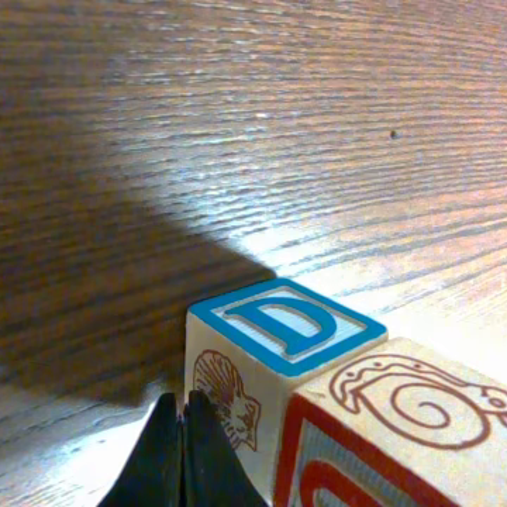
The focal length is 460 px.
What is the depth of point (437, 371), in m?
0.081
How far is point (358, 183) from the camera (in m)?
0.121
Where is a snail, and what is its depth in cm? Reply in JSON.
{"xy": [216, 375], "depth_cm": 9.1}
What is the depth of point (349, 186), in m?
0.119
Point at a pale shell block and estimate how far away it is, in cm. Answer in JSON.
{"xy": [409, 434], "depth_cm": 6.7}
